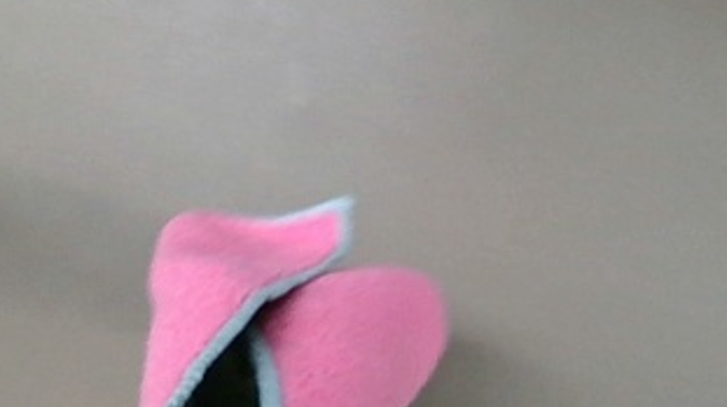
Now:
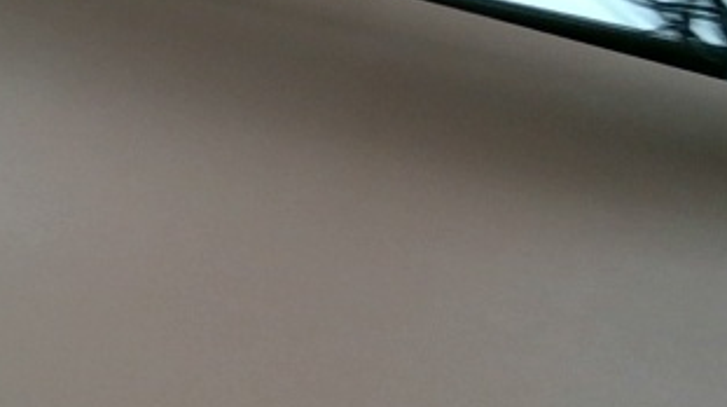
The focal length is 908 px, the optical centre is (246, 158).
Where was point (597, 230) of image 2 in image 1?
out of view
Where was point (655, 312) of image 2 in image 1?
out of view
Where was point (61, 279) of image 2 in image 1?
[677, 160]
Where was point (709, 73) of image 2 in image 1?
out of view
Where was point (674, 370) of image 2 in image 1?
out of view
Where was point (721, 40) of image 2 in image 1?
out of view
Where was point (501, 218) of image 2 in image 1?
out of view
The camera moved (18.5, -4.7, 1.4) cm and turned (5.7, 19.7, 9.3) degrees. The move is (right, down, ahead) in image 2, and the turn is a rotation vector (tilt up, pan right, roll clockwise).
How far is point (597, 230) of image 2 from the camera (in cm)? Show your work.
In image 1: out of view, so can't triangulate
Depth by eye ≈ 65.2 cm
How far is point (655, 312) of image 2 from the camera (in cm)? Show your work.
In image 1: out of view, so can't triangulate
Depth by eye ≈ 64.8 cm
